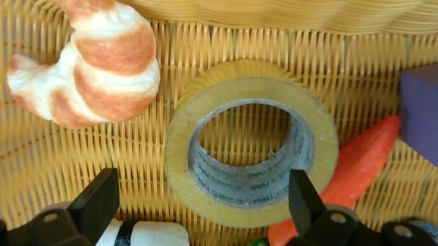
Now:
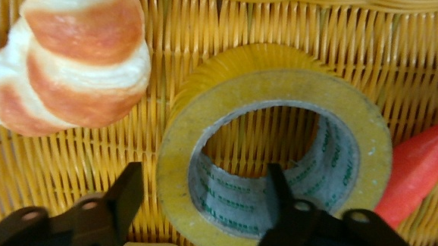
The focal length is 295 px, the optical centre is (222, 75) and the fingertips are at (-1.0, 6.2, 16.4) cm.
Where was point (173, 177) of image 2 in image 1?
[176, 157]
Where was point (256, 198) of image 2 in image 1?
[242, 181]
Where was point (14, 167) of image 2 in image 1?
[53, 157]
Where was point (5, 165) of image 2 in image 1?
[47, 155]
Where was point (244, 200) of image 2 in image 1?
[232, 181]
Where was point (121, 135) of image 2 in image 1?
[136, 132]
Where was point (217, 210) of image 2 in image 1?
[210, 186]
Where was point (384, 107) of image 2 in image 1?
[343, 107]
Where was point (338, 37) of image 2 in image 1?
[302, 53]
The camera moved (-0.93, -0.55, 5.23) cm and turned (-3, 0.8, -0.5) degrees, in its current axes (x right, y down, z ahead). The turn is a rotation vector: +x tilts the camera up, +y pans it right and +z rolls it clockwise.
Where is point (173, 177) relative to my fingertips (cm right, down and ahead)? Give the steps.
Match in image 1: (176, 157)
Lens distortion: small
With the camera's turn undone = (176, 157) rotated by (3, -0.8, 0.5) degrees = (172, 140)
Shift in y = 140 − 177 = -37 px
Pixels from centre = 140 − 75 = 65 px
Depth = (focal length × move down − pixels from centre × move ahead) / shift = (295 × (-0.55) − 65 × 5.23) / (-37) = (-162.25 − 339.95) / (-37) = -502.2 / (-37) = 13.6 cm
Right of the camera = (x − centre x) × depth / focal length = (173 − 222) × 13.6 / 295 = -2.3 cm
Down from the camera = (y − centre y) × depth / focal length = (177 − 75) × 13.6 / 295 = 4.7 cm
Offset = (right, down, depth) − fingertips = (-2.3, 4.7, 13.6) − (-1.0, 6.2, 16.4) = (-1.3, -1.5, -2.8) cm
Between the fingers? maybe
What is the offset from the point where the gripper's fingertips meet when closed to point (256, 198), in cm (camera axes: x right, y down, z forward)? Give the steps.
Match in image 1: (242, 181)
Lens distortion: small
With the camera's turn undone = (242, 181) rotated by (3, -0.8, 0.5) degrees = (237, 164)
Shift in y = 164 − 198 = -34 px
Pixels from centre = 164 − 75 = 89 px
Depth = (focal length × move down − pixels from centre × move ahead) / shift = (295 × (-0.55) − 89 × 5.23) / (-34) = (-162.25 − 465.47) / (-34) = -627.72 / (-34) = 18.5 cm
Right of the camera = (x − centre x) × depth / focal length = (256 − 222) × 18.5 / 295 = 2.1 cm
Down from the camera = (y − centre y) × depth / focal length = (198 − 75) × 18.5 / 295 = 7.7 cm
Offset = (right, down, depth) − fingertips = (2.1, 7.7, 18.5) − (-1.0, 6.2, 16.4) = (3.1, 1.5, 2.1) cm
Between the fingers? no
